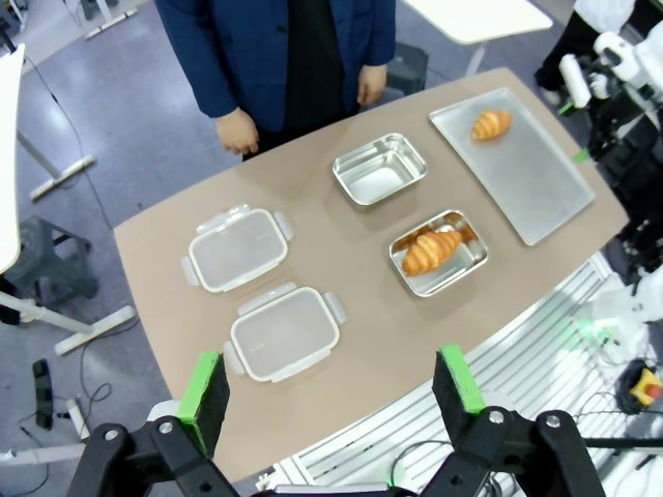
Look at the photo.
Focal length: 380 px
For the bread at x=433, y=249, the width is 72 millimeters.
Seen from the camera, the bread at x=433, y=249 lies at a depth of 714 millimeters.
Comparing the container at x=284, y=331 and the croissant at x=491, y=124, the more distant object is the croissant.
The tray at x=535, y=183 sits 836 millimeters from the camera.
